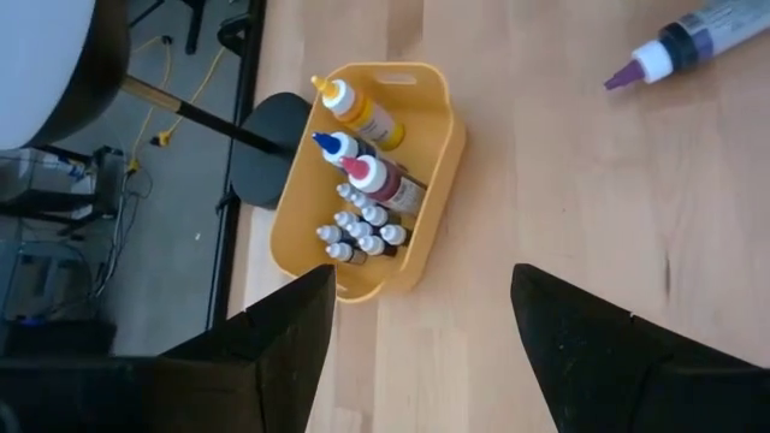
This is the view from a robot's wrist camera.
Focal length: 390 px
In this image, how far are the gripper's fingertips from the yellow tray at (404, 85)?
A) 286 mm
B) 174 mm
A
